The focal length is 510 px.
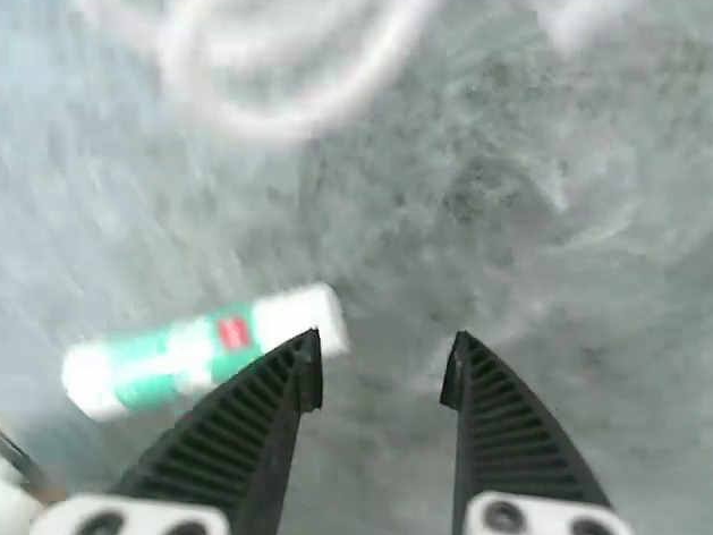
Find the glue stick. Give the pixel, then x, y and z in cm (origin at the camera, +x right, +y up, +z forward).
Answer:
(198, 349), at (-4.8, -2.5, 15.6)

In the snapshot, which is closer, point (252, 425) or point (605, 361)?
point (252, 425)

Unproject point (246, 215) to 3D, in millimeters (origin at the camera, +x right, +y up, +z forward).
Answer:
(-34, 16, 161)

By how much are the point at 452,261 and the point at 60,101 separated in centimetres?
13.4

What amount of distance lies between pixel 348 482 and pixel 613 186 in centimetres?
12.0

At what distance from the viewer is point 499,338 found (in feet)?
0.503

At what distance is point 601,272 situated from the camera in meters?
0.149

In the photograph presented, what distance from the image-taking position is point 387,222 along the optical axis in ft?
0.511

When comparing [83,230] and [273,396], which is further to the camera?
[83,230]

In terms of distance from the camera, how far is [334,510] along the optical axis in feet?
0.527

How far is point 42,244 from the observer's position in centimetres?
16.8

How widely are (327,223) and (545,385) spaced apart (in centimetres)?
8.2

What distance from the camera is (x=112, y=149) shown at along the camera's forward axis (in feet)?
0.540

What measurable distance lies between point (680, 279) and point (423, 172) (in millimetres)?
81

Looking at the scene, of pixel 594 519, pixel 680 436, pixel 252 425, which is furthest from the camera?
pixel 680 436

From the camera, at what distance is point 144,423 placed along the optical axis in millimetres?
167

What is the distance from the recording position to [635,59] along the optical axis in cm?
14.7

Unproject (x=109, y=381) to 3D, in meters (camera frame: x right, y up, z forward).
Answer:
(-0.074, -0.034, 0.156)
